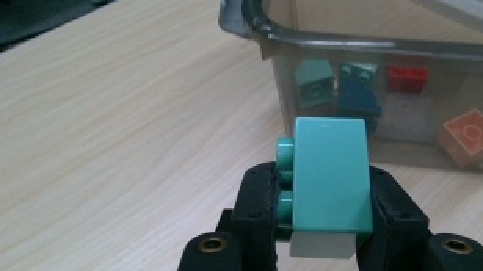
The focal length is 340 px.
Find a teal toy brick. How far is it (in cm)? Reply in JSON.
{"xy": [314, 74], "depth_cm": 19.3}
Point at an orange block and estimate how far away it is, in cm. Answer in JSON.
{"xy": [471, 140], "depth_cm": 22.8}
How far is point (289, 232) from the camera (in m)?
0.091
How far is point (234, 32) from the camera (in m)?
0.202
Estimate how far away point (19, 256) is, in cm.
25.0
